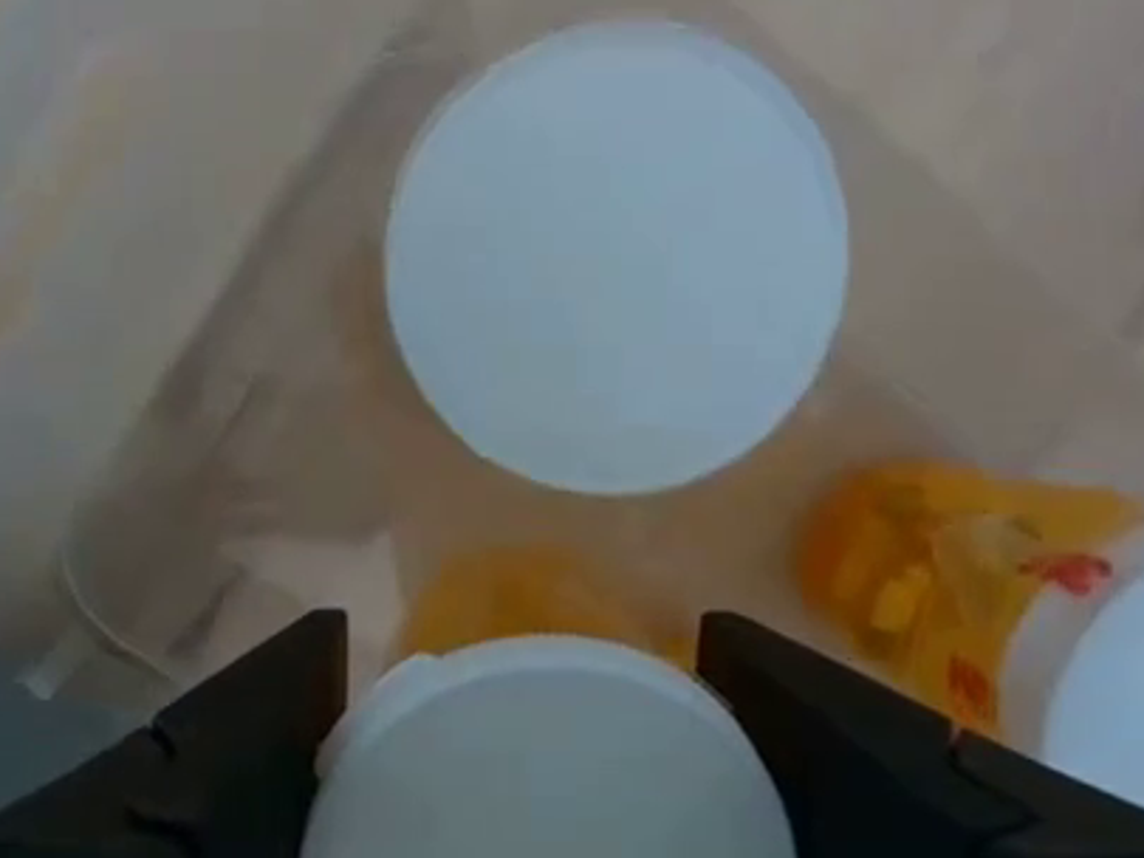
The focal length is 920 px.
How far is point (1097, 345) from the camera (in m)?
0.164
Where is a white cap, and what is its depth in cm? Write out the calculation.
Pixel: (543, 814)
Edges: (309, 818), (786, 818)
Size in the image = 786 - 309 = 477 px
Physical size ~ 4.0 cm
Distance = focal length * physical size / size in the image = 920 * 4.0 / 477 = 7.7 cm
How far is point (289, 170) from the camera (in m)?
0.151
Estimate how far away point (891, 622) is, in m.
0.136
